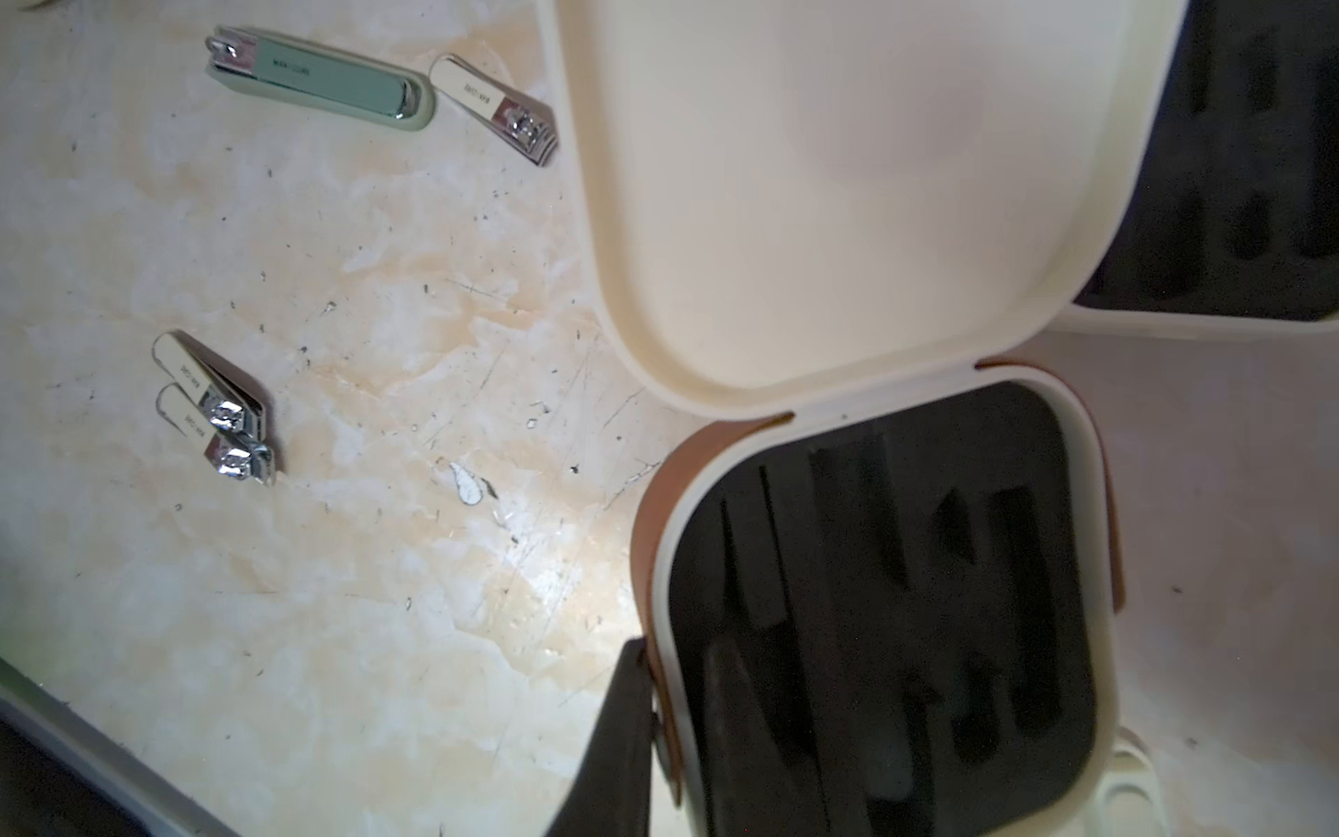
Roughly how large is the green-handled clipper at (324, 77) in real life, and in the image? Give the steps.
Physical size: about 9.3 cm
Edges: (209, 51), (434, 103)
Size in pixels = sqrt((434 - 209)^2 + (103 - 51)^2) = 231 px
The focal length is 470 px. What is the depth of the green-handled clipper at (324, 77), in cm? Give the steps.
Depth = focal length * physical size / size in pixels = 470 * 9.3 / 231 = 18.9 cm
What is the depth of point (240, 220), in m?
0.19
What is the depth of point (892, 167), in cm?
8.6
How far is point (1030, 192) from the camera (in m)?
0.09
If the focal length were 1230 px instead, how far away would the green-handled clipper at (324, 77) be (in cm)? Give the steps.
Depth = focal length * physical size / size in pixels = 1230 * 9.3 / 231 = 49.5 cm
